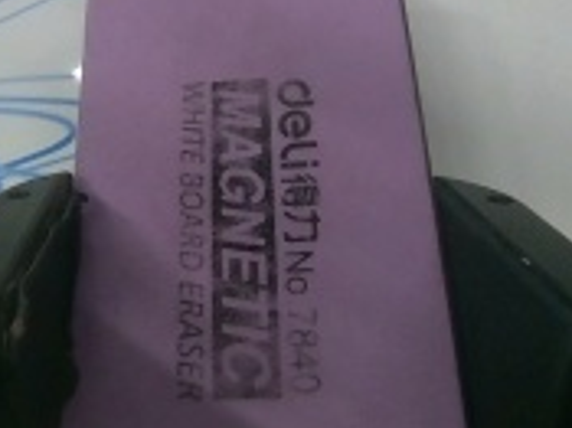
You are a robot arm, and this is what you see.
the purple whiteboard eraser at pixel (256, 246) distance from lens	8.5 centimetres
distance from camera to point (335, 367)	8.1 centimetres
the purple whiteboard eraser at pixel (256, 246) distance from point (76, 259)	2.2 centimetres
less depth (point (501, 142) vs point (70, 426))	point (70, 426)
point (393, 197) z-depth	8.7 centimetres
